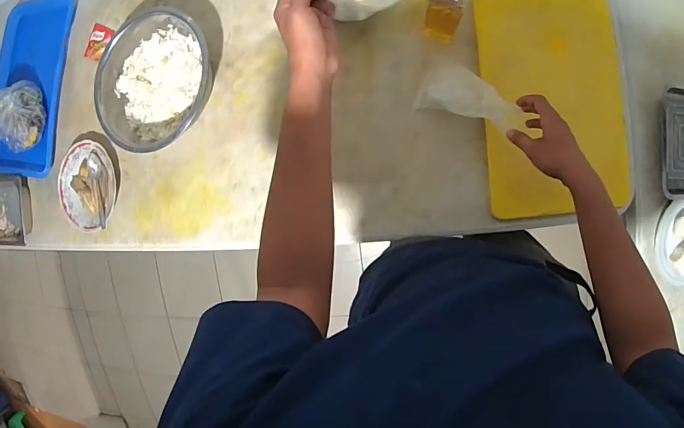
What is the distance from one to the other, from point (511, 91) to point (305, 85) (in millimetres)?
451

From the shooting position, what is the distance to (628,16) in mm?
637

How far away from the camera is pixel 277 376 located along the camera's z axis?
28.0 centimetres

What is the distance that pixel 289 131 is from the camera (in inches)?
17.82

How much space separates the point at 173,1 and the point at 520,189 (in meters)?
0.831

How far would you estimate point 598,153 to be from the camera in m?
0.670

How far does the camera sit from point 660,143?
25.95 inches

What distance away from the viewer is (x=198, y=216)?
823 mm

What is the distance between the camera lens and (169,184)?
823mm

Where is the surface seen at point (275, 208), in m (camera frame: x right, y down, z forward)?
(-0.075, -0.005, 0.459)

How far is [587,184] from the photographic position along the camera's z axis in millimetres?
465

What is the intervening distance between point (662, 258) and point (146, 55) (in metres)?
1.197

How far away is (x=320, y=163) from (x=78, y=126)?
0.755m

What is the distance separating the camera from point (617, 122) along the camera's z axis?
25.83 inches

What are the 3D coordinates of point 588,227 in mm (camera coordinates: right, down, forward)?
(314, 23, 459)

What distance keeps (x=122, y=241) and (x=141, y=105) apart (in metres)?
0.310

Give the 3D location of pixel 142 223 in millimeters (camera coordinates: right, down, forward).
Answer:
(-452, 28, 846)

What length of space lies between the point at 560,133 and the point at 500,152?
8.23 inches
